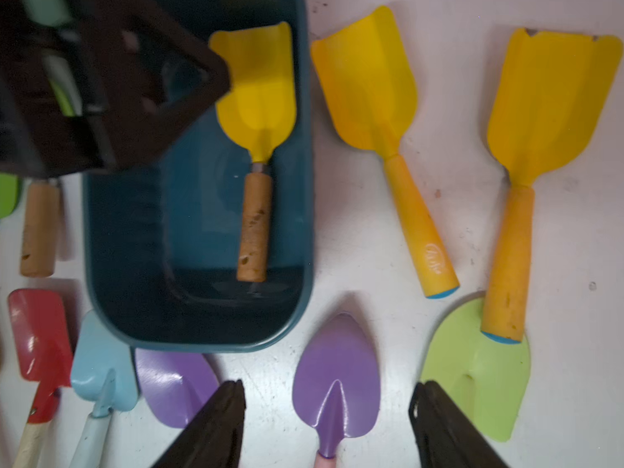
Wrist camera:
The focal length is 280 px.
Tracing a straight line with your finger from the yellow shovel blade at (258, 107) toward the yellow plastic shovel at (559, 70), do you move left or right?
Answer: right
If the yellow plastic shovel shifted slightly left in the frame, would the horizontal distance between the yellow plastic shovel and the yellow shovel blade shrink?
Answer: yes
